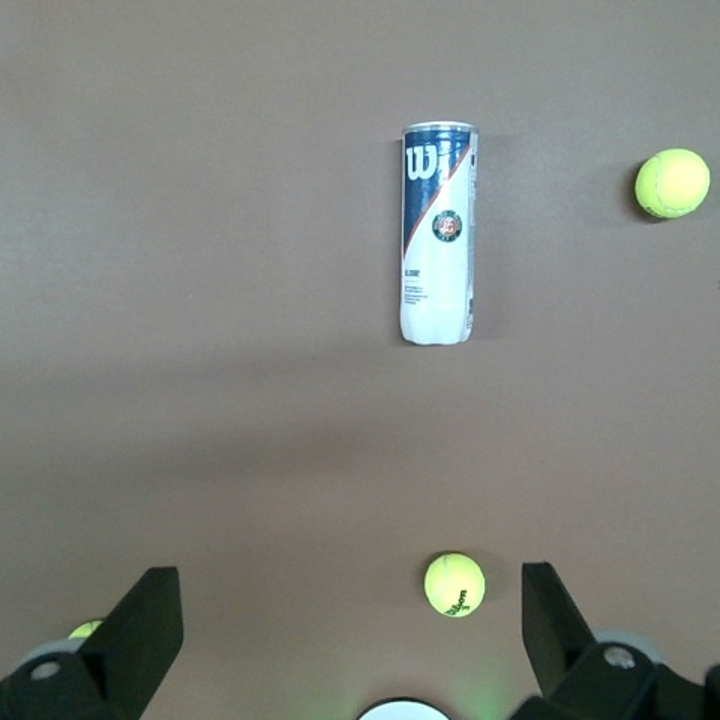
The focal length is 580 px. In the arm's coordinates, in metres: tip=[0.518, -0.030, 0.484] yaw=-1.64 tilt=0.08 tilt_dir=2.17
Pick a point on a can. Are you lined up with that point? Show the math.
Can: at (438, 194)
Spot straight below the gripper: (404, 343)
Error right in the image: about 0.036 m
Error up in the image: about 0.151 m
Image right, in the arm's axes = (cos(yaw), sin(yaw)) = (cos(-1.64), sin(-1.64)) = (-0.069, -0.998)
Image up, in the arm's axes = (-sin(yaw), cos(yaw)) = (0.998, -0.069)
Move = error right * image right + error up * image up = 0.036 * (-0.069, -0.998) + 0.151 * (0.998, -0.069) = (0.148, -0.046) m
Target = tip + move = (0.518, -0.030) + (0.148, -0.046) = (0.666, -0.076) m
Length of the move = sqrt(0.148^2 + (-0.046)^2) = 0.155 m
Lined up (within 0.02 m)? 0.155 >= 0.02, so no
